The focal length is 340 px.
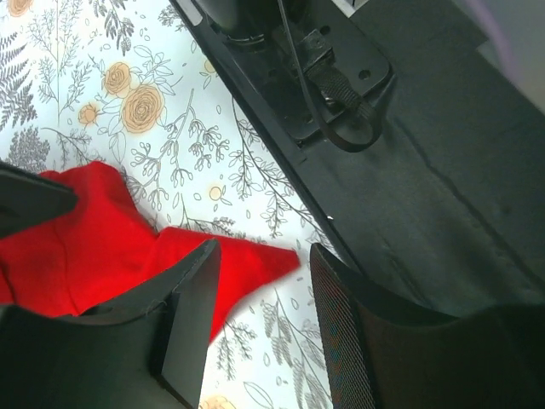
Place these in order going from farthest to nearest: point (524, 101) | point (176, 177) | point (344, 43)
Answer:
point (176, 177) → point (344, 43) → point (524, 101)

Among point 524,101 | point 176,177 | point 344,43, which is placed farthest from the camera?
point 176,177

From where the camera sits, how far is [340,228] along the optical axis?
0.620ft

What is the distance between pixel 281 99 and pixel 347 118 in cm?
4.3

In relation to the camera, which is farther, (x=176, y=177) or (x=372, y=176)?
(x=176, y=177)

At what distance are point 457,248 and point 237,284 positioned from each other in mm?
118

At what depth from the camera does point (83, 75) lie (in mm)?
285

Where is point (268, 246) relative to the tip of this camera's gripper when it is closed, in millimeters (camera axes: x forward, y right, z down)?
(47, 3, 5)

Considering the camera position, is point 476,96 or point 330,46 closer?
point 476,96

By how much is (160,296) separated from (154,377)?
21mm

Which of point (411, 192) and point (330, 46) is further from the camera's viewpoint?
point (330, 46)

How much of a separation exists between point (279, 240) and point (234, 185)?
47 millimetres

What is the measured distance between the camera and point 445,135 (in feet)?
0.578

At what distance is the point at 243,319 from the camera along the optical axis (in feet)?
0.661

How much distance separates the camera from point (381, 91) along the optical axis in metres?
0.191

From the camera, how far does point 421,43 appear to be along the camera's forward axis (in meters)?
0.187

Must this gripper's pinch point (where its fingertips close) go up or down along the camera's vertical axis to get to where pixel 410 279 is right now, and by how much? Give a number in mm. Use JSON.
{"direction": "down", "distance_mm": 19}

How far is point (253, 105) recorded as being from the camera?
0.221 m

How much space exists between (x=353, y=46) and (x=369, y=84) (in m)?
0.027

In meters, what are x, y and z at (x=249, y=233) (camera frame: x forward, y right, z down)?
(0.208, -0.010, 0.016)

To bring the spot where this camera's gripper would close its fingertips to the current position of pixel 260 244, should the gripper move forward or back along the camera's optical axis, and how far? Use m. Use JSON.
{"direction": "forward", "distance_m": 0.048}

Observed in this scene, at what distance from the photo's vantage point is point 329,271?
0.104 metres

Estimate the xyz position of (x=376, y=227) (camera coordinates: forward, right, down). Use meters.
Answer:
(0.182, 0.061, 0.011)

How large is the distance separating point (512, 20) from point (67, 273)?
32.4 centimetres

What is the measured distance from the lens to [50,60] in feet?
0.993

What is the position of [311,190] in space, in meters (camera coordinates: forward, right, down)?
(0.198, 0.027, -0.010)

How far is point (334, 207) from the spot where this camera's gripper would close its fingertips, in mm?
62
